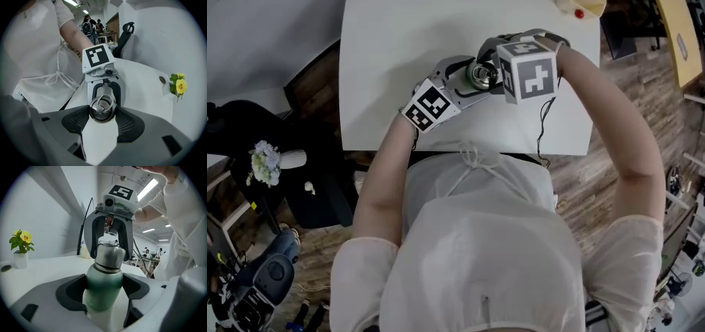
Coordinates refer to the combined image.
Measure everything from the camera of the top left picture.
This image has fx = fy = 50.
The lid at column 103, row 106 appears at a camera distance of 8.6 centimeters.
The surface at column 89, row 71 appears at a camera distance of 12.6 centimeters.
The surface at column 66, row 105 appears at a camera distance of 24.0 centimeters.
